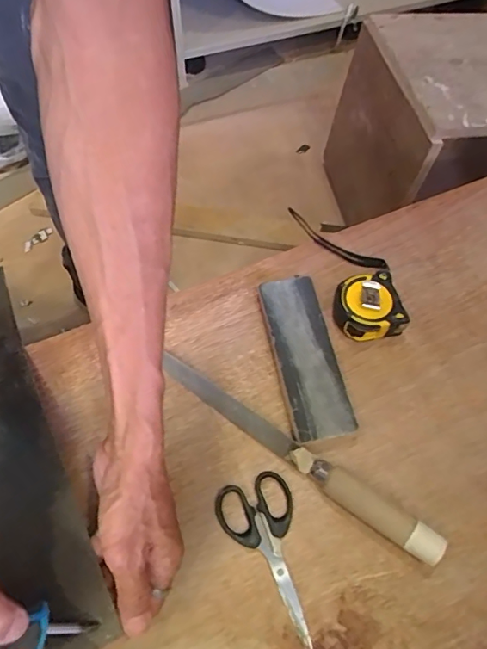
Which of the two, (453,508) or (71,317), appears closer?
(453,508)

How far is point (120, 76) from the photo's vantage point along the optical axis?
25.2cm

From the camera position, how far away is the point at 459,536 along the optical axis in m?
0.430

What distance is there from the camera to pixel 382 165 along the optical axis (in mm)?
883

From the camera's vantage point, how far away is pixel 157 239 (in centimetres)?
29.3

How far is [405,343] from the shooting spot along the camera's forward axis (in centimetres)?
53.2

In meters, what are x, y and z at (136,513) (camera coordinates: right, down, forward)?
(-0.071, 0.125, 0.321)

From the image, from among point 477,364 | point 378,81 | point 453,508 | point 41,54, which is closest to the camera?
point 41,54

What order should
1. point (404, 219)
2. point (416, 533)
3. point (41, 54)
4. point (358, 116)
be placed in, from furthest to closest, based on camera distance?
point (358, 116) > point (404, 219) > point (416, 533) > point (41, 54)

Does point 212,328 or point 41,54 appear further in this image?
point 212,328

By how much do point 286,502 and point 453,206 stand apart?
1.495 ft

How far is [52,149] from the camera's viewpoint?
0.272m

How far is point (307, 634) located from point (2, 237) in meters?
0.953

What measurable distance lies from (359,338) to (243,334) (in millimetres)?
124

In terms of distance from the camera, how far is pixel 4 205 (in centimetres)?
107.5

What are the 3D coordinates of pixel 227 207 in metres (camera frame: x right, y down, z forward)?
(-0.037, -0.276, 1.137)

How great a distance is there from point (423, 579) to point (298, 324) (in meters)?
0.256

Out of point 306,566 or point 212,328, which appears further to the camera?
point 212,328

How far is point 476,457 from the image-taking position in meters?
0.462

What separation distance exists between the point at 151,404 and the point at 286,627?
222mm

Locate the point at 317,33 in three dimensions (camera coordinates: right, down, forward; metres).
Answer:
(0.231, -0.904, 1.503)

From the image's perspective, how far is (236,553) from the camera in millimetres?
413

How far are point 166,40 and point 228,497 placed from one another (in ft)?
1.175
